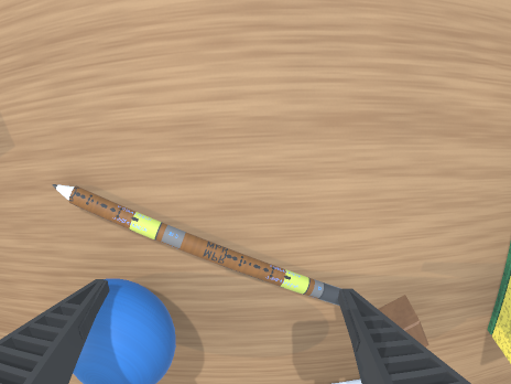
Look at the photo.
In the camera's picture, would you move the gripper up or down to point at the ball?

Camera frame says down.

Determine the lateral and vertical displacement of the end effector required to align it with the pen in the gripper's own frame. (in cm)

That's 1.1cm to the left and 0.8cm up.

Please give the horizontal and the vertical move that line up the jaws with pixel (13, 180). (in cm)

Jog 10.5cm to the left and 3.7cm up.

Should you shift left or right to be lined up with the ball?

Easy: left.

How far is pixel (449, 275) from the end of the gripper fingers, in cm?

About 12.3cm.

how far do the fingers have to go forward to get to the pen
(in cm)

2.2cm in the pointing direction.

